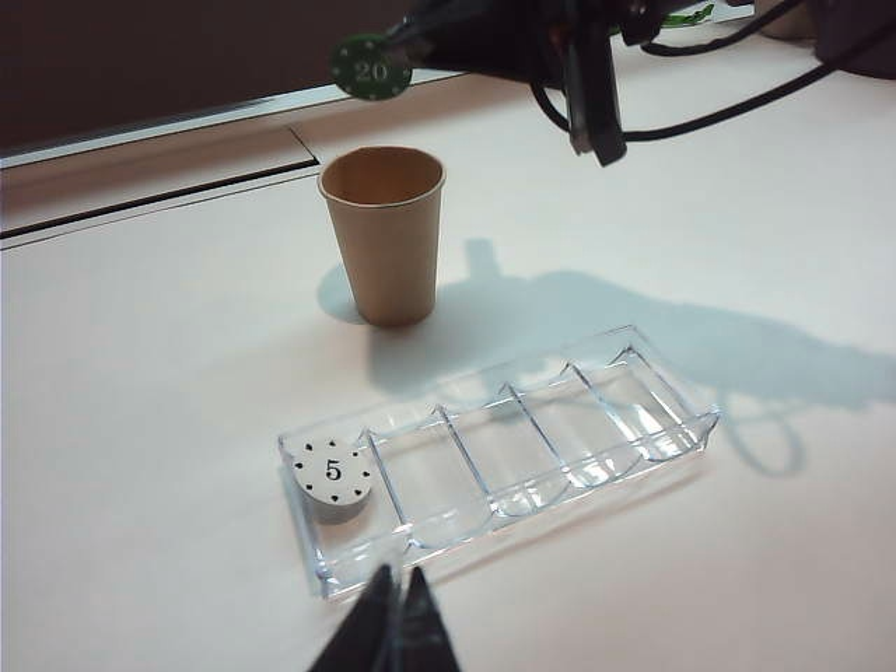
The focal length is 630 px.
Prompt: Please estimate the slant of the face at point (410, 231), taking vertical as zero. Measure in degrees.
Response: 9

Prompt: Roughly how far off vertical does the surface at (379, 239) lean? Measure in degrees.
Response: 8

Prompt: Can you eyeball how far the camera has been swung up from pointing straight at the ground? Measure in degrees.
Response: 49

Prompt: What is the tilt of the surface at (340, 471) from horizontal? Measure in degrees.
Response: 14

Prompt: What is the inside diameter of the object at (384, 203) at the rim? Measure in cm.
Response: 7.0

